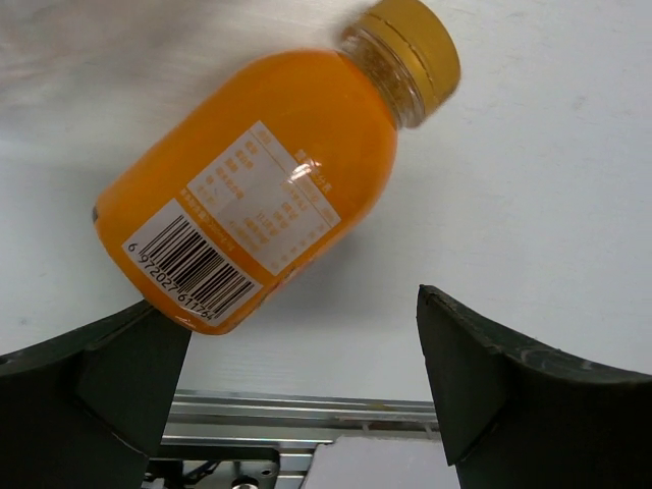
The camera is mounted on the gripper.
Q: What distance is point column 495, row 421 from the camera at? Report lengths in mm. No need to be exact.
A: Approx. 82 millimetres
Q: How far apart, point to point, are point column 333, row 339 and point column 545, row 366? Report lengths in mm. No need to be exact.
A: Approx. 164 millimetres
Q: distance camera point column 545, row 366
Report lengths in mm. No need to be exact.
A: Approx. 73 millimetres
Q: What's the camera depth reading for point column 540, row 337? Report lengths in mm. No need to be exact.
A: Approx. 249 millimetres
